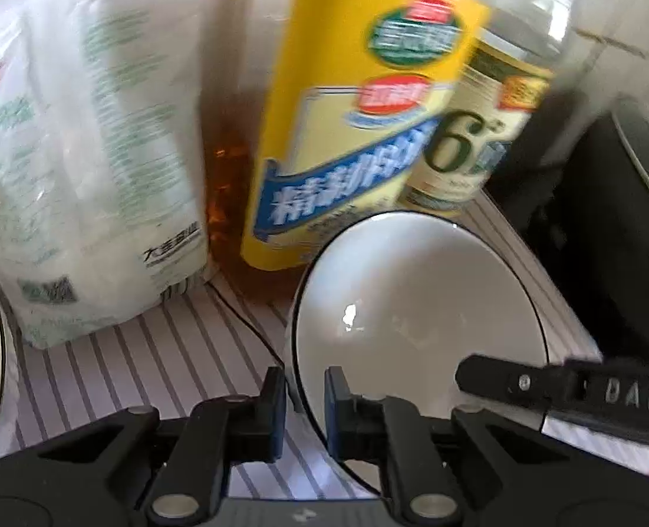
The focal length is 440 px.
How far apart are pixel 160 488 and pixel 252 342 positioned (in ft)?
0.475

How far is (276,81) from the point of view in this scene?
0.124 metres

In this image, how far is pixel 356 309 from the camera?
18.5 cm

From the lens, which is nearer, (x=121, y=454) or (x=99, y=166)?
(x=121, y=454)

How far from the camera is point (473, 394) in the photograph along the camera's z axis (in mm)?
177

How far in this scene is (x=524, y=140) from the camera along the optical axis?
1.282ft

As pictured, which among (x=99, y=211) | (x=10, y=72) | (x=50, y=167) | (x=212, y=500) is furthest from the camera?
(x=99, y=211)

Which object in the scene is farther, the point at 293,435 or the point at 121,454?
the point at 293,435

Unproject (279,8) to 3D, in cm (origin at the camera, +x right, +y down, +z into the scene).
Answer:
(-1.5, -9.2, 13.9)

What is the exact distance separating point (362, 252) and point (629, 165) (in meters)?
0.214

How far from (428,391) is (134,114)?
0.536 feet

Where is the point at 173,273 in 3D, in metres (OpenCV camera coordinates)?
(-0.064, 0.004, 0.180)

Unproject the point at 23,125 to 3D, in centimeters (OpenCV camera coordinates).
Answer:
(-9.5, -4.5, 11.1)

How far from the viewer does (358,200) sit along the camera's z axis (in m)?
0.179

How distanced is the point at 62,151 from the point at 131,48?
0.043 m

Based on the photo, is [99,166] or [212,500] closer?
[212,500]

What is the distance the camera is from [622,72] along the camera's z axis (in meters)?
0.383

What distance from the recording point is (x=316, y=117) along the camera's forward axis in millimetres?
130

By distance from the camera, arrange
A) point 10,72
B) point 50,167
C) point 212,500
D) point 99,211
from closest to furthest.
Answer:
point 212,500, point 10,72, point 50,167, point 99,211

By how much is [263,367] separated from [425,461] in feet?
0.455

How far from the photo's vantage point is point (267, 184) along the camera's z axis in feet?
0.506

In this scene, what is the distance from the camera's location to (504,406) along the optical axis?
0.554ft

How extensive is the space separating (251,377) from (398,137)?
123mm
